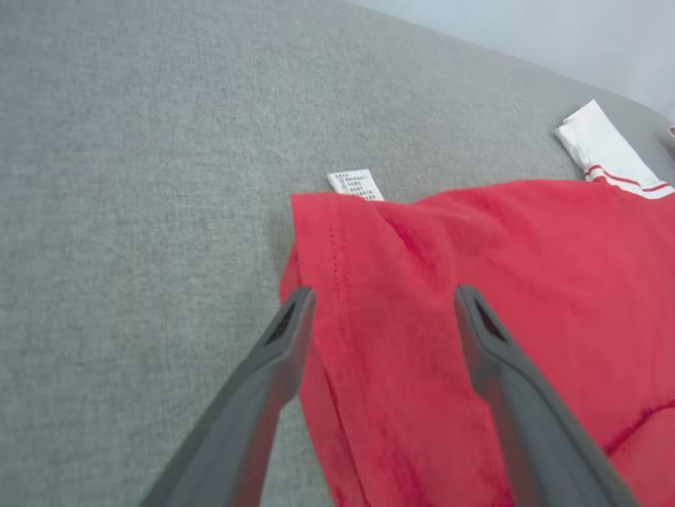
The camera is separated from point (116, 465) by 0.109 meters.
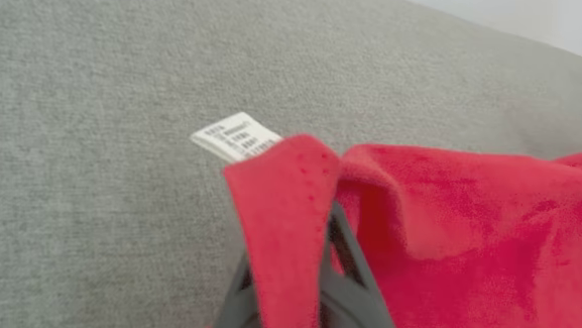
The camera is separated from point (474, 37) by 0.397 meters.
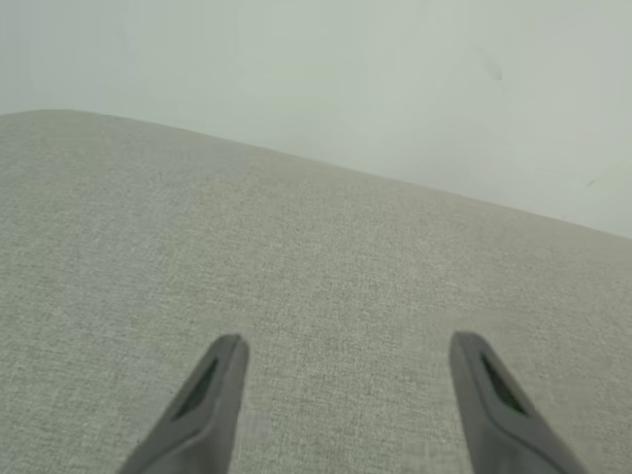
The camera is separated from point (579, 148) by 0.596 meters.
